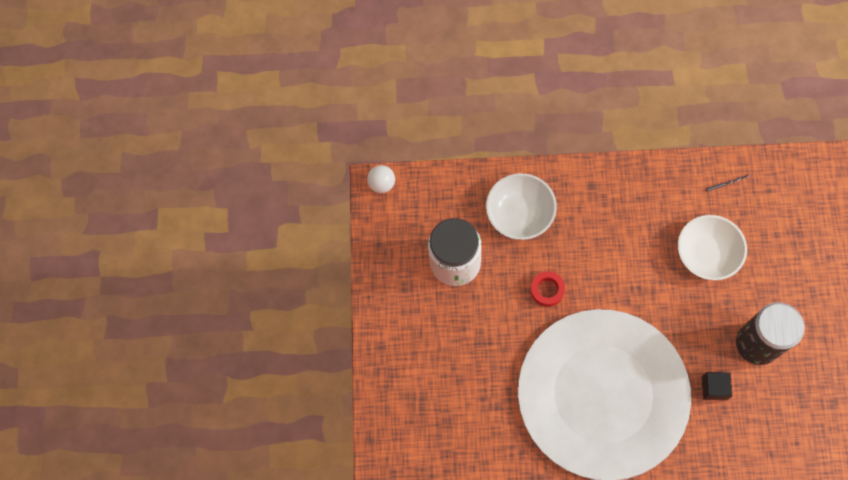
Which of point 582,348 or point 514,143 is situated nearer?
point 582,348

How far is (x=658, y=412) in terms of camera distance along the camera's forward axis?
4.978ft

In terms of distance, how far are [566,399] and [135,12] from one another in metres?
1.792

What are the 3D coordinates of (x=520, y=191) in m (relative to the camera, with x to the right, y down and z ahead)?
(0.151, -0.076, 1.633)

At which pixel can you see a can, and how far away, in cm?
[770, 333], 143.0 cm

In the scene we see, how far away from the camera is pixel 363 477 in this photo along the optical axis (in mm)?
1515

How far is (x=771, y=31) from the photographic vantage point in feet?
8.785

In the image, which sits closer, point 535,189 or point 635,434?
point 635,434

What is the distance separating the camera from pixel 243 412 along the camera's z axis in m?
2.436

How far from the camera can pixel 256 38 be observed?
107.81 inches

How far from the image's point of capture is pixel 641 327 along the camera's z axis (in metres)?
1.551

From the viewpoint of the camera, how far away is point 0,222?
261.0 centimetres

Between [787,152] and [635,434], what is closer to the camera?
[635,434]

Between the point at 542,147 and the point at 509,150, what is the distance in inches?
3.25

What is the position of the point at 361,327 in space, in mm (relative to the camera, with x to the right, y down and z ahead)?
(-95, 133, 1584)

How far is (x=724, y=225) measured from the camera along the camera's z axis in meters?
1.586

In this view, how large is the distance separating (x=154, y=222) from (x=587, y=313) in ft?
4.548

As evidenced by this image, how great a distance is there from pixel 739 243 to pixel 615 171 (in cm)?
21.9
